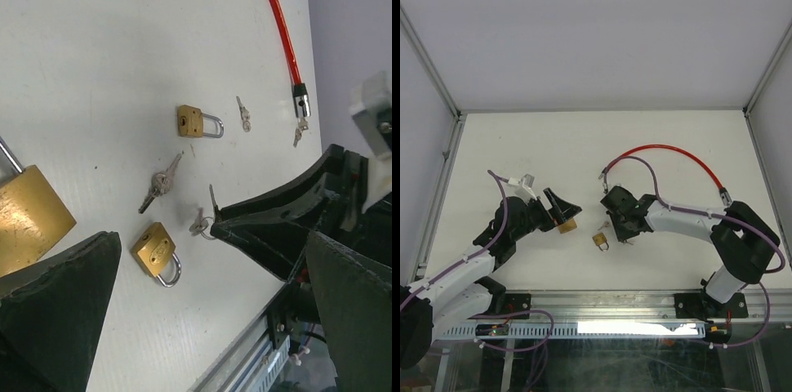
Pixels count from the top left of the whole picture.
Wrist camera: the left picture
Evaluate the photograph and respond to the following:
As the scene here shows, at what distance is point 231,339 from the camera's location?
0.379 metres

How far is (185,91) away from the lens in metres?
0.328

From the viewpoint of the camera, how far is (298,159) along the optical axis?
591mm

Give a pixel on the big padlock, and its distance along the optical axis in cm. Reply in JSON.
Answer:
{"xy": [10, 216], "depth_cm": 17.7}

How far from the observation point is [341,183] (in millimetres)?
200

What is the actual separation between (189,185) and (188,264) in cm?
8.0

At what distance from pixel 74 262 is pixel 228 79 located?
0.349m

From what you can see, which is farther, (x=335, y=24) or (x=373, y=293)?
(x=335, y=24)

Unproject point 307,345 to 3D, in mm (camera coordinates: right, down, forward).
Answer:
(205, 274, 573)

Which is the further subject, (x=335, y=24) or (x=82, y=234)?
(x=335, y=24)

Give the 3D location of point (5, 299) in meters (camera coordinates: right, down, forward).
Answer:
(-0.043, 0.023, 0.073)

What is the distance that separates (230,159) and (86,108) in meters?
0.199

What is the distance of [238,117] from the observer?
0.414 meters

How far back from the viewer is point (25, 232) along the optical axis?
0.182m

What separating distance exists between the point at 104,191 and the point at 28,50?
0.103 metres

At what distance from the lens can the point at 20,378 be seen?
7.9 cm

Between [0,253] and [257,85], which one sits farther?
[257,85]

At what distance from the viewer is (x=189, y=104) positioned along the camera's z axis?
332 millimetres
